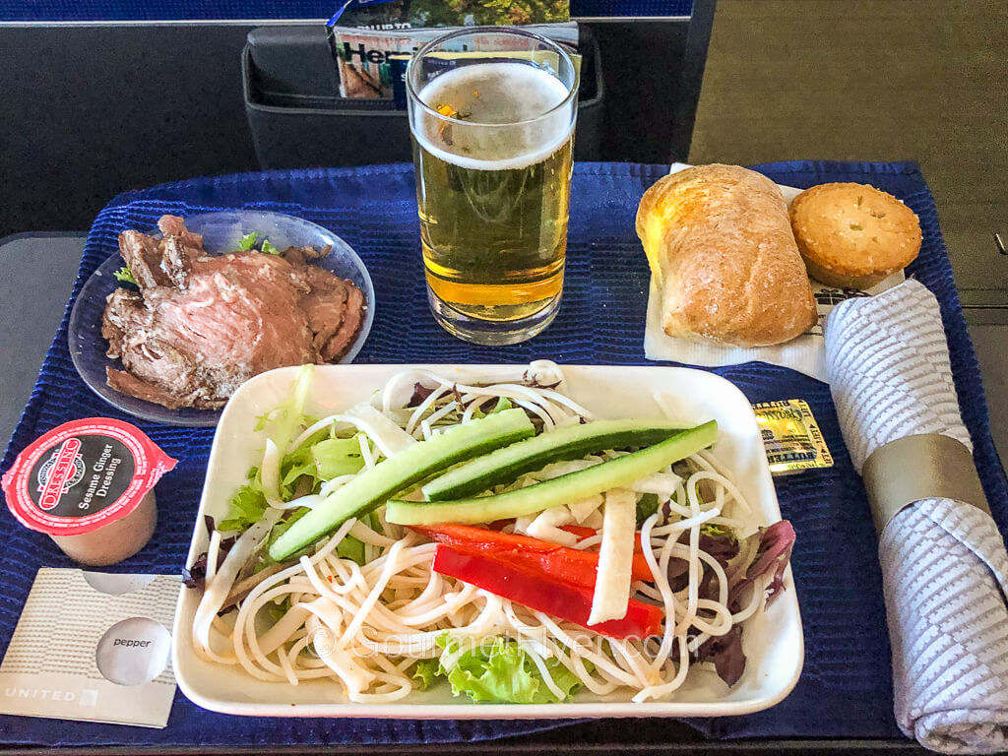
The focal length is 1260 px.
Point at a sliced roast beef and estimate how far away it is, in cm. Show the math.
Location: (220, 317)
Endpoints: (101, 329), (362, 304)
Span in pixels = √((362 − 101)² + (329 − 304)²) = 262 px
True span ≈ 11.3 cm
Distance = focal length × true span ÷ span in pixels = 1260 × 11.3 ÷ 262 = 54.3 cm
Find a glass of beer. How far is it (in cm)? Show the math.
Location: (494, 178)
Endpoints: (491, 28), (494, 342)
Span in pixels = √((494 − 491)² + (342 − 28)²) = 314 px
True span ≈ 12.8 cm
Distance = focal length × true span ÷ span in pixels = 1260 × 12.8 ÷ 314 = 51.4 cm
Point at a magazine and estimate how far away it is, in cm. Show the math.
Location: (394, 47)
Endpoints: (336, 64), (576, 31)
Span in pixels = √((576 − 336)² + (64 − 31)²) = 242 px
True span ≈ 11.6 cm
Distance = focal length × true span ÷ span in pixels = 1260 × 11.6 ÷ 242 = 60.4 cm
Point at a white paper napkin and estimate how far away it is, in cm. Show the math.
Location: (780, 353)
Endpoints: (644, 344), (902, 280)
Span in pixels = √((902 − 644)² + (344 − 280)²) = 266 px
True span ≈ 11.8 cm
Distance = focal length × true span ÷ span in pixels = 1260 × 11.8 ÷ 266 = 55.9 cm
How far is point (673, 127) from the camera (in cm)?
71.0
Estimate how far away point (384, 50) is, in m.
0.60
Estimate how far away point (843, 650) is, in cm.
47.9
